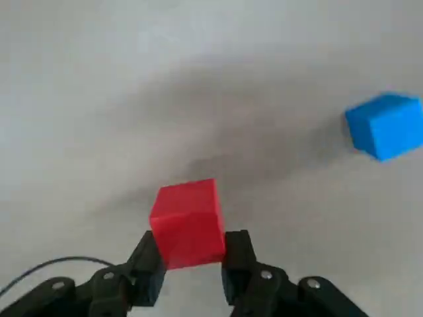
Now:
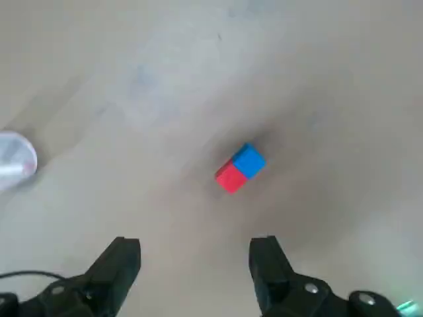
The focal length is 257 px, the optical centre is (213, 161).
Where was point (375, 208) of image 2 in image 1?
out of view
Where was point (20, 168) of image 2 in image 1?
out of view
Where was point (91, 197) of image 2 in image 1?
[25, 111]
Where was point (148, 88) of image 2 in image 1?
out of view
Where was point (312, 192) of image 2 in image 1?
out of view
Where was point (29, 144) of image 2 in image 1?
out of view
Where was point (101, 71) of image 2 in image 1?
out of view
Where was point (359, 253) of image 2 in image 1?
out of view
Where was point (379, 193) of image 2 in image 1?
out of view
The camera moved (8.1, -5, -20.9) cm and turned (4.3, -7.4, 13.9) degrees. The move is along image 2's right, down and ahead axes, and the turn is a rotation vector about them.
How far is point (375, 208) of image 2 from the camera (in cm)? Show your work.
Same point in image 1: out of view, so can't triangulate
Depth by eye ≈ 42.1 cm
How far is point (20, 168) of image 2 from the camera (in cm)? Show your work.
Same point in image 1: out of view, so can't triangulate
Depth by eye ≈ 37.3 cm
